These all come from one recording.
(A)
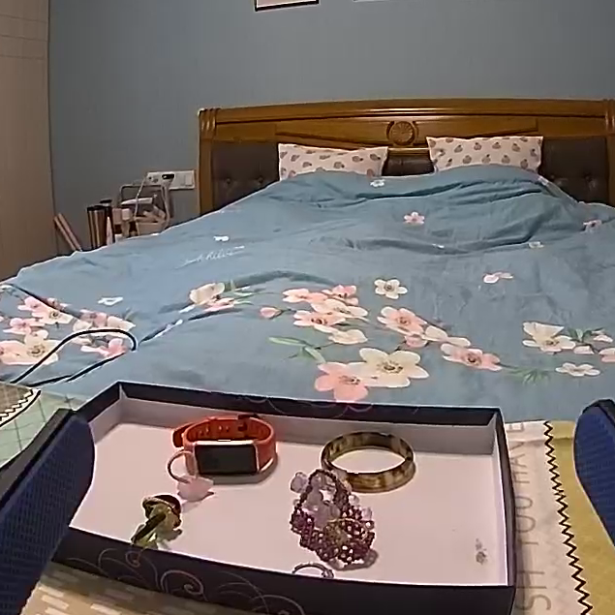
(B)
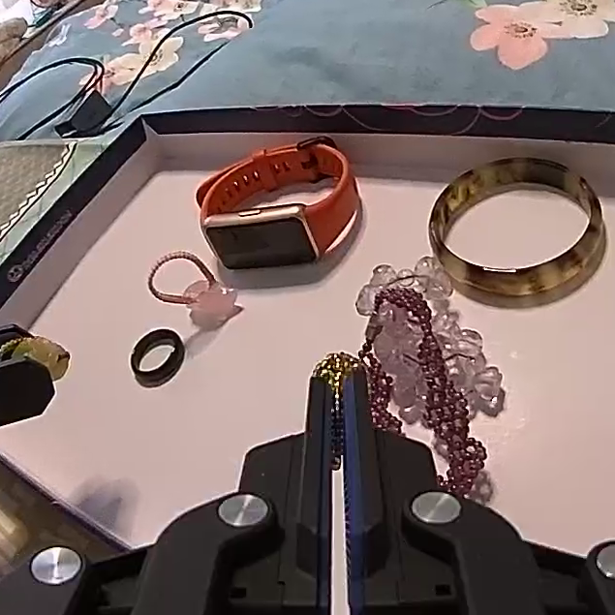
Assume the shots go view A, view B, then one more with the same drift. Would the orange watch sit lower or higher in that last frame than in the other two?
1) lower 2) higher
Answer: 2
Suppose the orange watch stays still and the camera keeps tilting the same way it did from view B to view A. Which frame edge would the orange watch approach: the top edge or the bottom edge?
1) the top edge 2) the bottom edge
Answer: 2
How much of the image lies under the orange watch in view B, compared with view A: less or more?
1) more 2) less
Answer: 1
